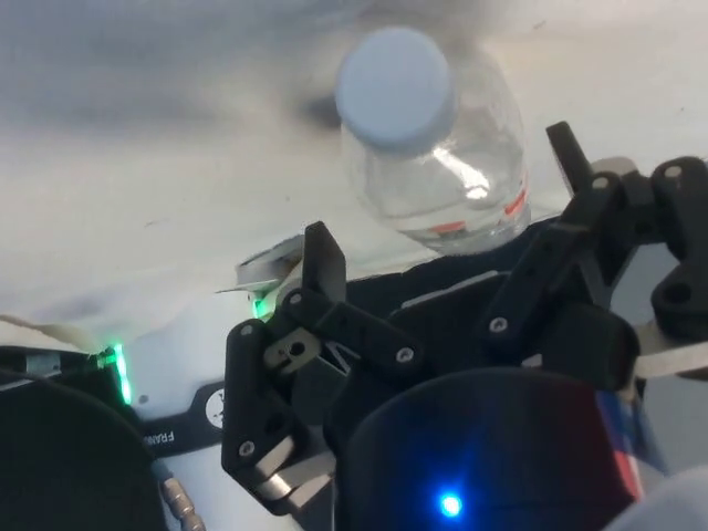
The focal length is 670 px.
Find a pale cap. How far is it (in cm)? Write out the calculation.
Position in the image: (396, 87)
Edge pixels: (358, 46), (438, 139)
Span in pixels = sqrt((438 - 358)^2 + (139 - 46)^2) = 123 px
Real span: about 3.3 cm
Depth = focal length * real span / span in pixels = 670 * 3.3 / 123 = 18.0 cm
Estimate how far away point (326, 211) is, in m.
0.484
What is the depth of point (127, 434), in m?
0.662
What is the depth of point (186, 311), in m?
0.634
